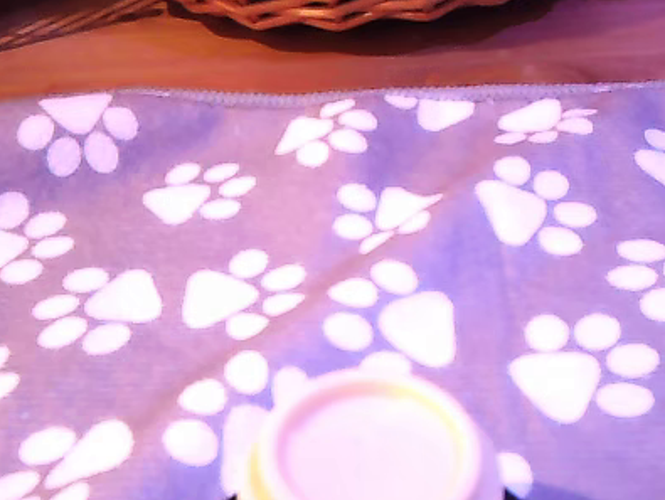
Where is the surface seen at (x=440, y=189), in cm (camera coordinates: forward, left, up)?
(22.1, -3.1, 1.7)

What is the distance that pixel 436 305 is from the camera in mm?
183

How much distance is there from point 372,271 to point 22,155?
0.114m

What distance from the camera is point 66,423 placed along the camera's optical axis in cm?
16.5

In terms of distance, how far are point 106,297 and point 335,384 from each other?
0.112 m

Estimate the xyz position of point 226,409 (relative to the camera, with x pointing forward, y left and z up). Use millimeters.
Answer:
(161, 23, -34)

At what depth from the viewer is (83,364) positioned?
0.180 metres

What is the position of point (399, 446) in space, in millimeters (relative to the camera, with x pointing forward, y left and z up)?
(96, -9, -25)

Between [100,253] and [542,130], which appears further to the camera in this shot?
[542,130]

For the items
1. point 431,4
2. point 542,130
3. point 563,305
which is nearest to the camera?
point 563,305

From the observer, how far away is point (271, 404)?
0.161m

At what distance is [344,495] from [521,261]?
4.59 inches

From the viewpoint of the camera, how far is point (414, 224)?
0.677 ft

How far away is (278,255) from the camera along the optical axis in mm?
206

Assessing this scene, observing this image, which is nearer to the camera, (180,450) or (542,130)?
(180,450)

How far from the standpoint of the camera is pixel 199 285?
200 mm

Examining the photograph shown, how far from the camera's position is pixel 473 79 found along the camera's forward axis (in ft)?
0.907

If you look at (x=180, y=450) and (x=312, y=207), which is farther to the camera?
(x=312, y=207)

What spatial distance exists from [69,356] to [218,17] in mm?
200

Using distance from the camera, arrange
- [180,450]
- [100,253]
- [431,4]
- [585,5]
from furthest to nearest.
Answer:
[585,5] > [431,4] > [100,253] > [180,450]

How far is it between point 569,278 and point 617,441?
0.049 meters

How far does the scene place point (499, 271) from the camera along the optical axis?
0.629 feet
